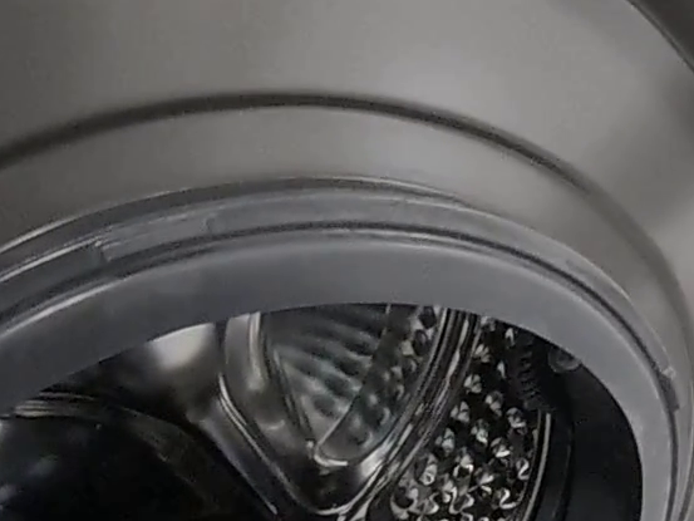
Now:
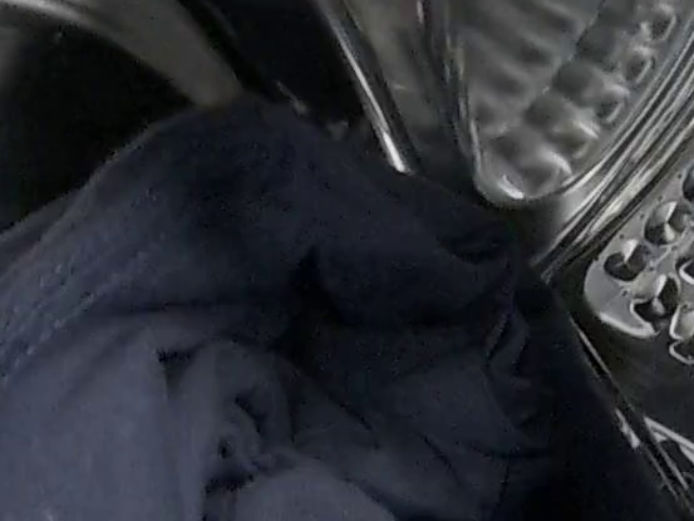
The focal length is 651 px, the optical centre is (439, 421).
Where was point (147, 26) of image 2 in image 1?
[146, 423]
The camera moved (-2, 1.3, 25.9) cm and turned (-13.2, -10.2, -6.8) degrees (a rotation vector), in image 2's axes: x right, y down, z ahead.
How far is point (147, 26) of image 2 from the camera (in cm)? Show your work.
Same point in image 1: (146, 423)
Lens distortion: too large to triangulate
Estimated depth ≈ 18.7 cm
